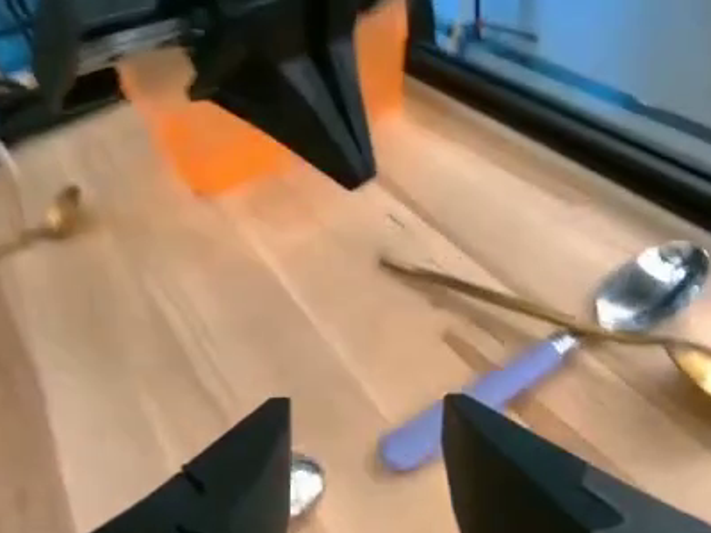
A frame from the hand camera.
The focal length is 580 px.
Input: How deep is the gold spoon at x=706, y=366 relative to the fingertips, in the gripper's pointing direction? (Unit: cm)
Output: 10.6 centimetres
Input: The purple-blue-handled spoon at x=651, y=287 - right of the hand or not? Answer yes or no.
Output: Yes
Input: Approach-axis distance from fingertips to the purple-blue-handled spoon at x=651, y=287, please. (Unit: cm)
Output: 15.0 centimetres
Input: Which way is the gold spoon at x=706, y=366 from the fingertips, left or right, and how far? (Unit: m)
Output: 0.140 metres right
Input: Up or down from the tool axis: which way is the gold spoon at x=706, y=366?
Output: Down
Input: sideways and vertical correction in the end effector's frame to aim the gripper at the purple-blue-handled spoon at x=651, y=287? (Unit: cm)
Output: 13.9 centimetres right, 2.0 centimetres down
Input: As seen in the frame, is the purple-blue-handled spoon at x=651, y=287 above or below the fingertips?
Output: Above
